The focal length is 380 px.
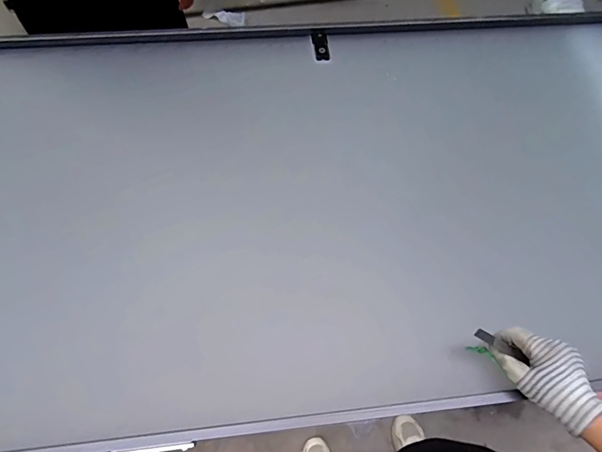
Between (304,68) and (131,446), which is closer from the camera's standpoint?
(131,446)

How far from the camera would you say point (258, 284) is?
96.8 cm

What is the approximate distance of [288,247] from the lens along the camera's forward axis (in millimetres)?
951

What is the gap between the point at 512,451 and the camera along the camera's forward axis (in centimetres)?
120.1

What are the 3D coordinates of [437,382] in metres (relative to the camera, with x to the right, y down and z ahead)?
(0.326, 0.372, 0.913)

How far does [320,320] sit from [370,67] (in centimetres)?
60.0

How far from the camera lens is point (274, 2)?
207.1 centimetres

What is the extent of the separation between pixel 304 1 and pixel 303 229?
1.658 metres

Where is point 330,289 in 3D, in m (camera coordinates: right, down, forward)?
(0.075, 0.161, 0.968)

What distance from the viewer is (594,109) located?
740mm

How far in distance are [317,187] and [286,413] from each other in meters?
0.547

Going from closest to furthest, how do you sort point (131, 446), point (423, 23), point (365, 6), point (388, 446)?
1. point (131, 446)
2. point (423, 23)
3. point (388, 446)
4. point (365, 6)

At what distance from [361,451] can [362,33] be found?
46.80 inches

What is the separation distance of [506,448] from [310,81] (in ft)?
4.125

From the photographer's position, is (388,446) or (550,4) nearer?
(550,4)

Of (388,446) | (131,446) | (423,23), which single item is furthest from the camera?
(388,446)

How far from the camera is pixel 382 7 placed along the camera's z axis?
7.105 feet

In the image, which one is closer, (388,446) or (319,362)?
(319,362)

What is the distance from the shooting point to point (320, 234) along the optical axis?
37.40 inches

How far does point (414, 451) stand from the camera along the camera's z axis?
1.156 metres

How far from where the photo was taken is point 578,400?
429 mm

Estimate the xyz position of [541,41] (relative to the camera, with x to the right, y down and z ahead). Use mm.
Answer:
(475, -364, 757)

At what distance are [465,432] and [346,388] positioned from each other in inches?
24.65
